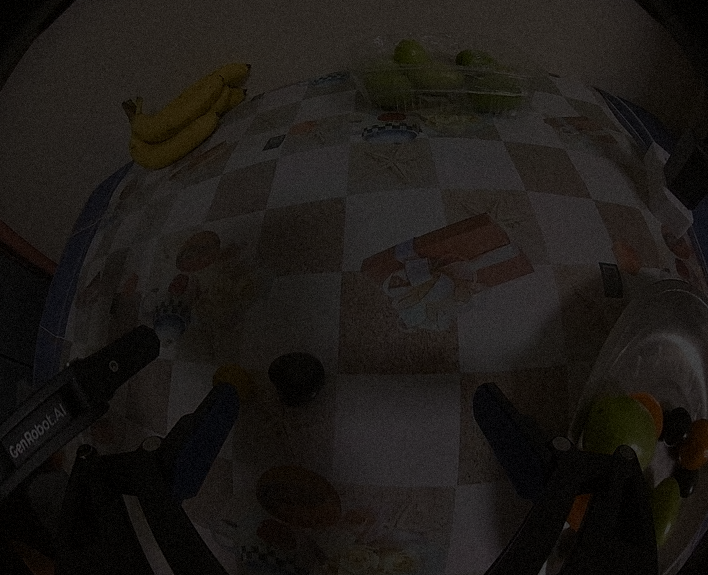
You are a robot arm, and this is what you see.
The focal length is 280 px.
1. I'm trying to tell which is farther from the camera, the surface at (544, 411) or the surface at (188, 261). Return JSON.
{"value": "surface at (188, 261)"}
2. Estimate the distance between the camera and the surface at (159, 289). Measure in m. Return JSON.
{"value_m": 0.208}
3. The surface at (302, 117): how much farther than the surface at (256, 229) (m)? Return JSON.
{"value_m": 0.058}
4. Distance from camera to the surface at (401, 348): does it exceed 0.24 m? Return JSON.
{"value": false}
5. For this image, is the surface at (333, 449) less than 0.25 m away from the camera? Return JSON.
{"value": true}
